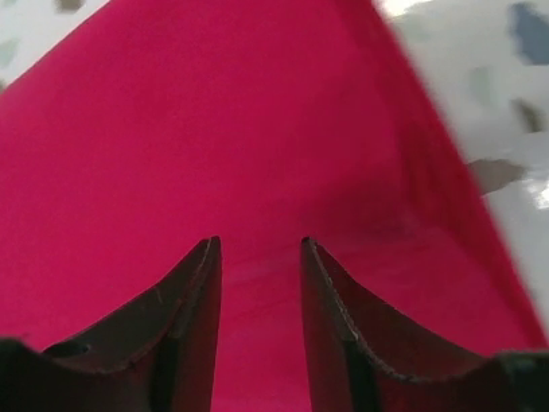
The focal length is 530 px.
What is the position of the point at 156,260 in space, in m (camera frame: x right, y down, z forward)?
(-0.046, 0.021, 0.205)

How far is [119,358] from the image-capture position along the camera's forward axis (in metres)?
0.069

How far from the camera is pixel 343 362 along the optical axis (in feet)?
0.253

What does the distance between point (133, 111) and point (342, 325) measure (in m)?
0.127

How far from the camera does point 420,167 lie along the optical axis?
0.166 m

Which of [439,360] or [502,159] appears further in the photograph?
[502,159]

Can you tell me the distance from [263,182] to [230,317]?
5.5 cm

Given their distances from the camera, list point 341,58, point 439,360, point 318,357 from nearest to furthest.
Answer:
point 439,360 → point 318,357 → point 341,58

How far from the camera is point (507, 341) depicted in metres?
0.178

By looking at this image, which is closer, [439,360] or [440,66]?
[439,360]

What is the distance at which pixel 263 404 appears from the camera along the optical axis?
208 millimetres

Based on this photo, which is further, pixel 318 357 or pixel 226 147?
pixel 226 147

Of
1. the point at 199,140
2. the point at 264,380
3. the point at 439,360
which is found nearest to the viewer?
the point at 439,360

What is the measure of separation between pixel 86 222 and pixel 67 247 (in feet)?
0.053

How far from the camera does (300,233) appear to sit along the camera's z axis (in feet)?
0.599

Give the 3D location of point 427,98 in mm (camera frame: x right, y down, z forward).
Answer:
(49, -34, 169)

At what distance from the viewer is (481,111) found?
0.165 m

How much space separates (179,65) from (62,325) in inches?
5.07

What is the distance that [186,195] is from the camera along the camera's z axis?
7.55 inches

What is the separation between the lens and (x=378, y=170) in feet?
0.549

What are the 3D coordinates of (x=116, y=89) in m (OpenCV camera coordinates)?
(-0.056, -0.041, 0.186)

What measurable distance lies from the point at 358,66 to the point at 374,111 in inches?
0.57

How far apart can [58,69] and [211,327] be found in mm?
127
